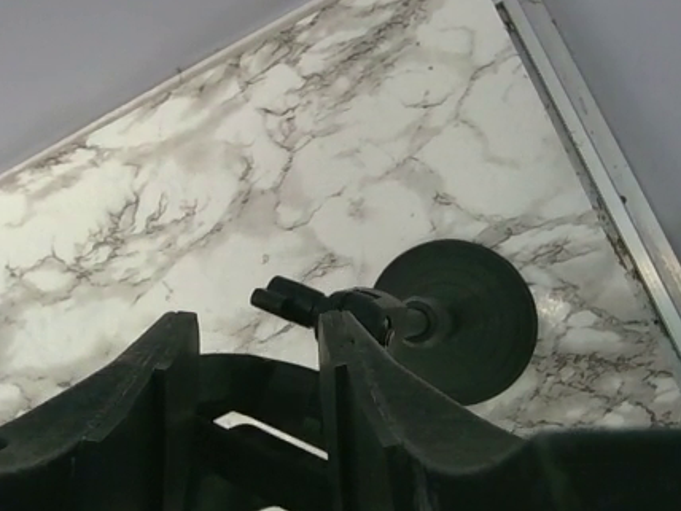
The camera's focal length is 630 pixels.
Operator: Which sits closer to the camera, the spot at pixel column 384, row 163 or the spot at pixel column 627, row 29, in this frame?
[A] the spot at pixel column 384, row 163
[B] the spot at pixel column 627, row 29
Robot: [B]
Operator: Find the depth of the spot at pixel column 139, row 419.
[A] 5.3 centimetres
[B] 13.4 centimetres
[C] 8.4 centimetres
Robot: [C]
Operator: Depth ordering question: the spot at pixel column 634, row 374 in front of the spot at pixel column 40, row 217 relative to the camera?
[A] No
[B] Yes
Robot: [B]
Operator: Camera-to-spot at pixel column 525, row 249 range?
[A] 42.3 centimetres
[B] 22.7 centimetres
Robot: [A]
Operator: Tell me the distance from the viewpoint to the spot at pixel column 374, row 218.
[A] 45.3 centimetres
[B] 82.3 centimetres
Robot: [A]
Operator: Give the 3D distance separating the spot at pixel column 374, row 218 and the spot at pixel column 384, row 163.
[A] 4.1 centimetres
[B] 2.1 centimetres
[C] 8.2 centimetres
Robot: [A]
